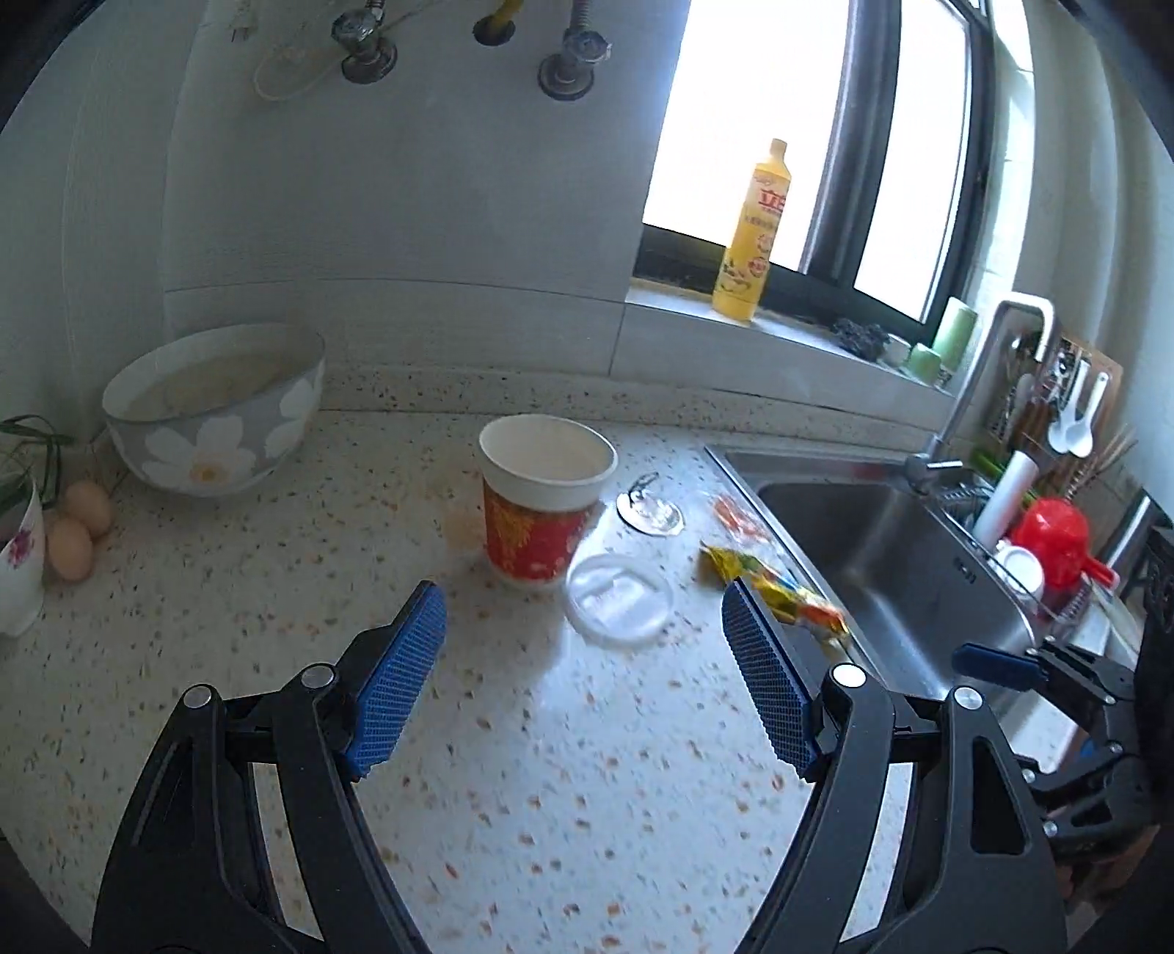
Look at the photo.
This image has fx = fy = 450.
Query: Check whether the cup near (x=560, y=498) measures more than 3 centimetres from side to side. Yes or no?
Result: Yes
Query: Tell me which of the yellow bottle near (x=739, y=286) and the cup near (x=560, y=498) sits nearer to the lens.
Result: The cup
Query: How far is the cup near (x=560, y=498) to the yellow bottle near (x=739, y=286)? (Unit: centimeters)
Result: 40.4 centimetres
Query: Before I go further, how long is the cup near (x=560, y=498)? (Unit: centimeters)
Result: 9.6 centimetres
